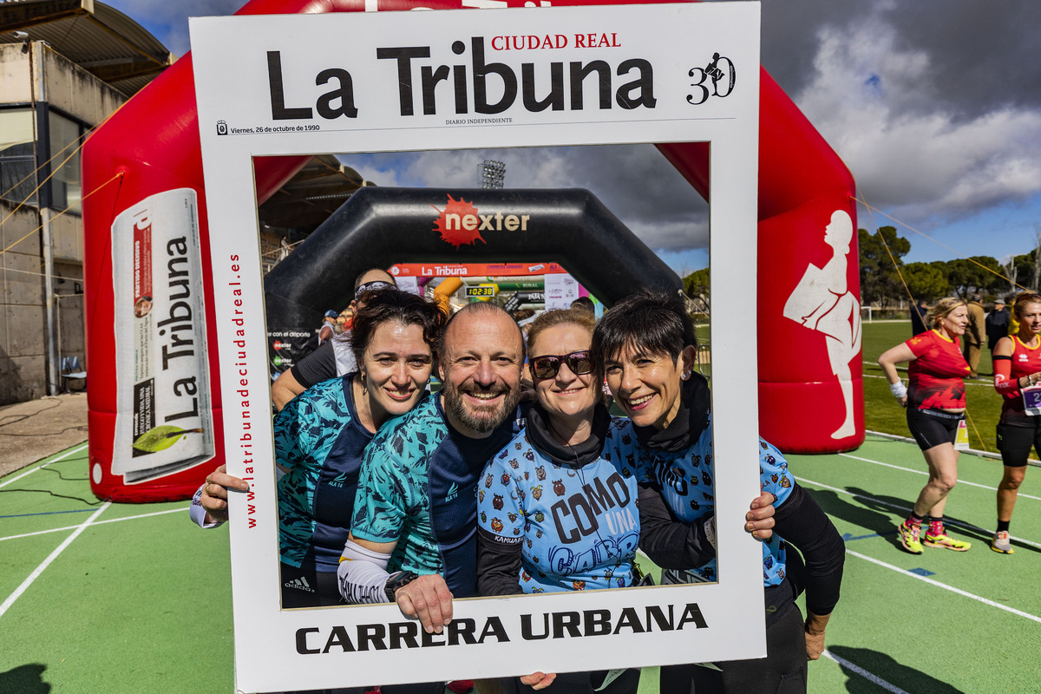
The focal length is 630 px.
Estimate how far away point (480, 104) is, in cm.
149.9
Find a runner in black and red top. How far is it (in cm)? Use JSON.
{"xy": [932, 414], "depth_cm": 368.6}
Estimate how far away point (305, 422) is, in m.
1.959
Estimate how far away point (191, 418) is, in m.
4.168
